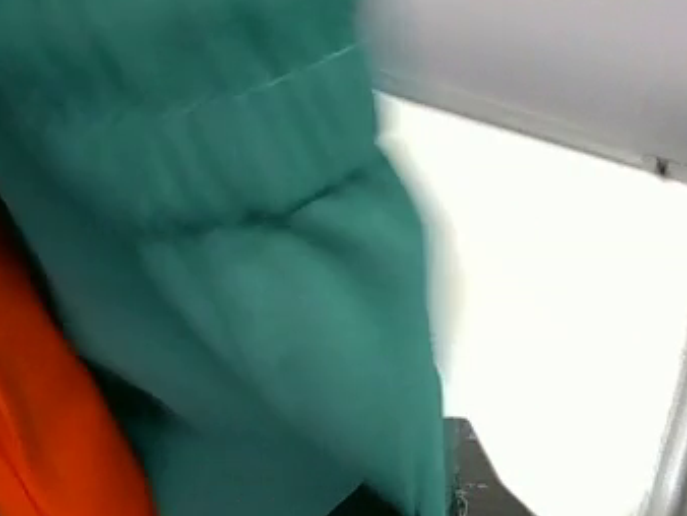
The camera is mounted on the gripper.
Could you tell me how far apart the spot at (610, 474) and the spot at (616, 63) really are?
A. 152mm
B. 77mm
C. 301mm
C. 301mm
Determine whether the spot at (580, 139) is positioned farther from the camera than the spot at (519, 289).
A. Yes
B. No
A. Yes
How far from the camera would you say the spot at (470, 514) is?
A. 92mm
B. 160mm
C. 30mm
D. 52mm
A. 92mm
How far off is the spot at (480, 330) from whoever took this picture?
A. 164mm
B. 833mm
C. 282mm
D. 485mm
D. 485mm
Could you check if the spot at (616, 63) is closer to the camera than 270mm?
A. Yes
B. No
B. No
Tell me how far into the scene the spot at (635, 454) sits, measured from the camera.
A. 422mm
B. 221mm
A. 422mm
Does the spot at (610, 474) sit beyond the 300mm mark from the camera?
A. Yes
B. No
A. Yes
